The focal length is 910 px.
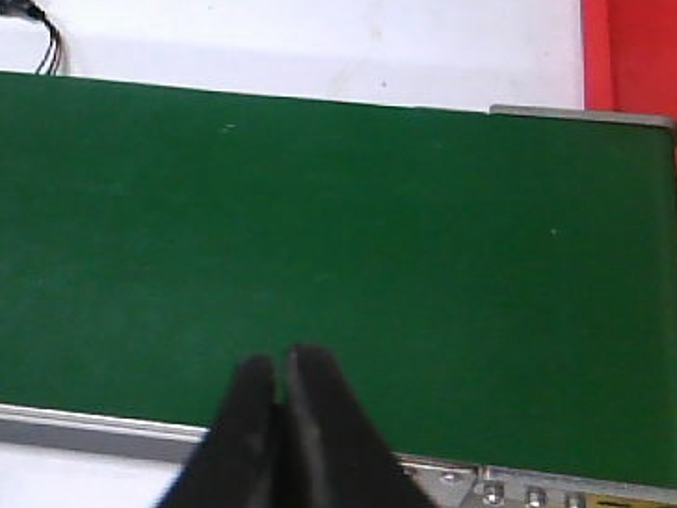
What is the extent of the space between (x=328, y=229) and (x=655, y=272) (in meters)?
0.13

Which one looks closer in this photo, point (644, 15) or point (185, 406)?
point (185, 406)

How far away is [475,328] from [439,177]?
65mm

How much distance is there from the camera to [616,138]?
38.2 cm

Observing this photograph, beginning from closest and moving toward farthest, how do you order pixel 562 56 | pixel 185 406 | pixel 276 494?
pixel 276 494 < pixel 185 406 < pixel 562 56

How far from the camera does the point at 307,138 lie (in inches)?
15.22

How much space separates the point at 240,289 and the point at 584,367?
0.435 ft

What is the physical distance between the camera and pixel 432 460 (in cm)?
33.2

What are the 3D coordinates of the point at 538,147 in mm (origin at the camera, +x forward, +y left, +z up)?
(381, -83, 44)

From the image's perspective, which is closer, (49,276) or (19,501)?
(49,276)

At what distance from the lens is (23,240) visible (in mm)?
373

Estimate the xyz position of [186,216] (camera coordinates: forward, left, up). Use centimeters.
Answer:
(37.5, 6.3, 1.5)

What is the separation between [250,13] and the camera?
0.49 metres

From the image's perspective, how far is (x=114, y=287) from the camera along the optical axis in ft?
1.19

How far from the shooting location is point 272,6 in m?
0.50

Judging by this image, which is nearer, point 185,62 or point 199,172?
point 199,172

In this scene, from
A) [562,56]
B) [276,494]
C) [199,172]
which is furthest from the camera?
[562,56]

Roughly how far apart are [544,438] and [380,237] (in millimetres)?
96

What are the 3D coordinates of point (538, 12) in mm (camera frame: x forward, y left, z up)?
(492, -108, 131)

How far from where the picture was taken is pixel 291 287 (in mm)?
361

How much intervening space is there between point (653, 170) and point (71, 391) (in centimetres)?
24.6

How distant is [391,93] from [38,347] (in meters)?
0.22

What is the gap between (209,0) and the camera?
1.636 feet
